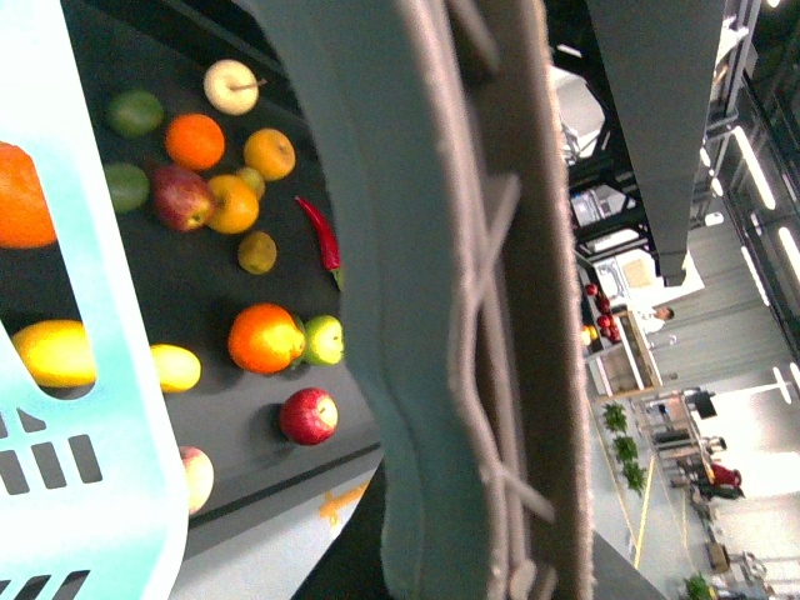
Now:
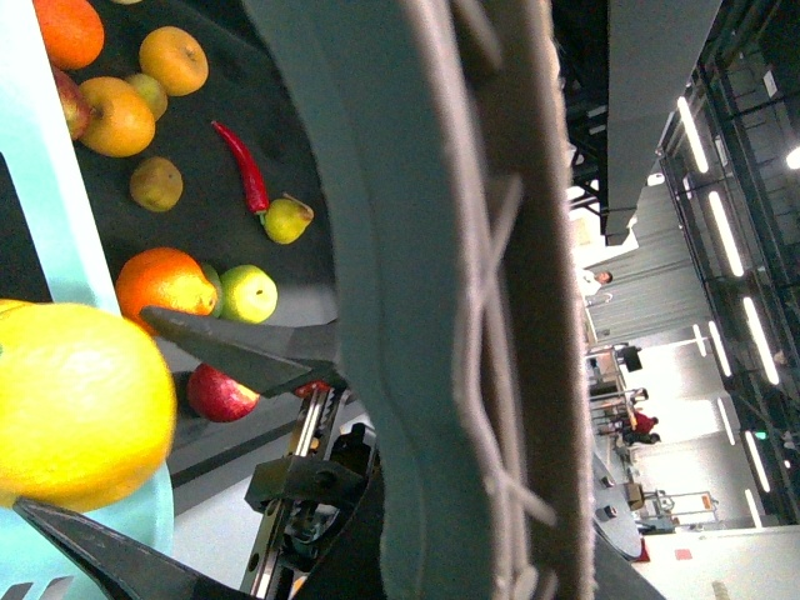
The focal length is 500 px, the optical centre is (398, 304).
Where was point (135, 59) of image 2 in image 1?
[242, 156]
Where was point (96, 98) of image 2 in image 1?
[219, 191]
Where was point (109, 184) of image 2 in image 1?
[224, 256]
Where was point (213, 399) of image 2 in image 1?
[299, 425]
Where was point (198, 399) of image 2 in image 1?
[287, 425]
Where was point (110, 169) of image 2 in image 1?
[226, 244]
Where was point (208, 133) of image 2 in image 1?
[293, 207]
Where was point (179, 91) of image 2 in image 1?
[273, 177]
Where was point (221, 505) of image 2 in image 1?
on the gripper
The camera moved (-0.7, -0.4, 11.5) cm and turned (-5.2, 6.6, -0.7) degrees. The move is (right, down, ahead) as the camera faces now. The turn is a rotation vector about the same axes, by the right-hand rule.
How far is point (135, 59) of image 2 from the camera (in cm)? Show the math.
Same point in image 1: (242, 156)
Lens distortion: small
Without the rotation = (242, 156) rotated by (5.2, -6.6, 0.7) degrees = (172, 95)
Parallax in x = 172 - 135 = 37 px
Pixels from centre = 172 - 398 = -226 px
Depth = (focal length · move right - pixels from centre · move ahead) / parallax = (500 · (-0.7) - (-226) · 11.5) / 37 = (-350 - (-2599)) / 37 = 2249 / 37 = 60.8 cm
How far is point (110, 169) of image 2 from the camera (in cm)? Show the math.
Same point in image 1: (226, 244)
Lens distortion: small
Without the rotation = (226, 244) rotated by (5.2, -6.6, 0.7) degrees = (156, 191)
Parallax in x = 156 - 110 = 46 px
Pixels from centre = 156 - 398 = -242 px
Depth = (focal length · move right - pixels from centre · move ahead) / parallax = (500 · (-0.7) - (-242) · 11.5) / 46 = (-350 - (-2783)) / 46 = 2433 / 46 = 52.9 cm
